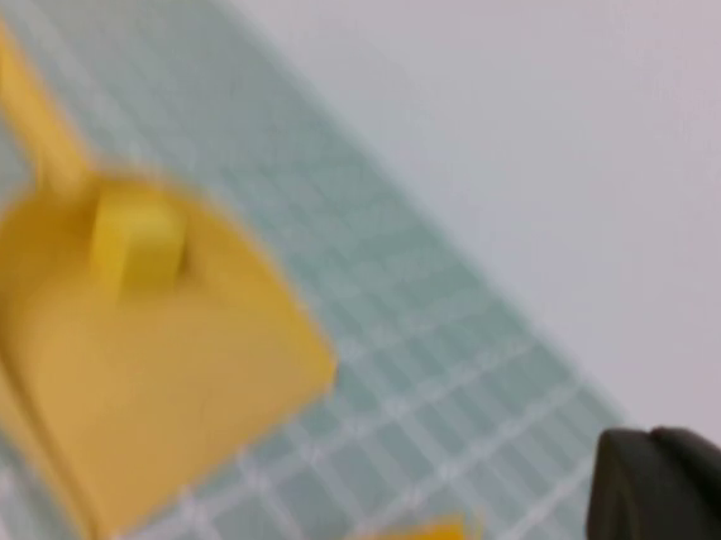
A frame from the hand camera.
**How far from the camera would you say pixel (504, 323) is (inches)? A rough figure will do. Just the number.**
24

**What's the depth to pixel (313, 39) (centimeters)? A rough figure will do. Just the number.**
71

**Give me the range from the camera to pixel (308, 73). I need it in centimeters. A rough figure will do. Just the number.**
72

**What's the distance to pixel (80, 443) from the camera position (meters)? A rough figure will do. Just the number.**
0.34

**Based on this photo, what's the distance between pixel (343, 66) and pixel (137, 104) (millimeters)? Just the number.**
211

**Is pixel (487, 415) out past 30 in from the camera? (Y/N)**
N.

